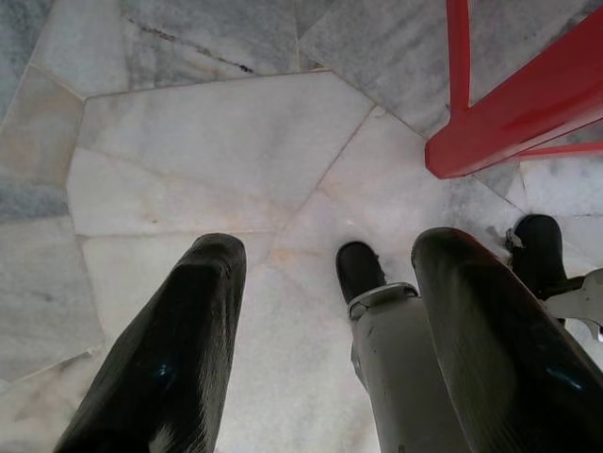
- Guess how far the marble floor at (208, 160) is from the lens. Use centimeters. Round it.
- Around 64cm.
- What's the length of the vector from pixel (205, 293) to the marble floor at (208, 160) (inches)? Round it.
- Around 24in.
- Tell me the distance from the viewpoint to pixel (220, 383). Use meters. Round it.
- Around 0.08m.
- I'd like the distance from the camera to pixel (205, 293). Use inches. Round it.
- Around 3in.
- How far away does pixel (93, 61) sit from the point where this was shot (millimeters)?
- Around 647mm.
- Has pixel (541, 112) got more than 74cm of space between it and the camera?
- No.
